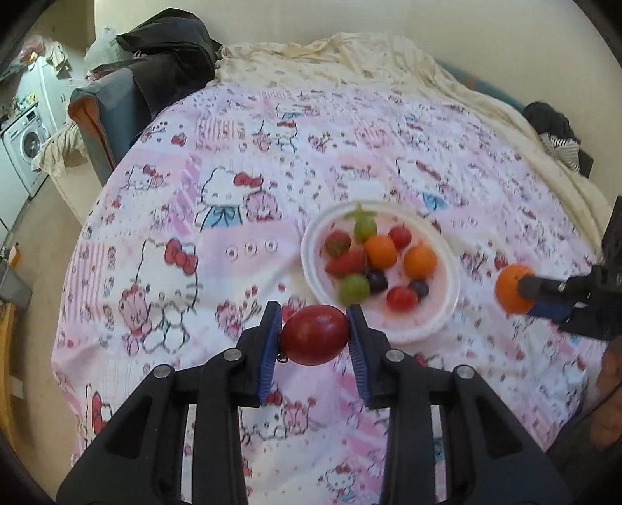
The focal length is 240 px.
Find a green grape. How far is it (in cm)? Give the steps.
Location: (355, 288)
Edges: (339, 292), (369, 285)
Size in the image = sqrt((369 - 339)^2 + (292 - 285)^2) = 31 px
True size ≈ 3.2 cm
Depth = focal length * true size / size in the image = 240 * 3.2 / 31 = 24.8 cm
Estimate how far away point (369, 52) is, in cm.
98.9
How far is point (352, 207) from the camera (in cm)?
31.7
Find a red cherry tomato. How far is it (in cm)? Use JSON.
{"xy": [316, 333], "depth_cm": 10.2}
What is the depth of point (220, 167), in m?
0.341
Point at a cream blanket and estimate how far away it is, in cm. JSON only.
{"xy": [379, 60], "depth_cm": 99.5}
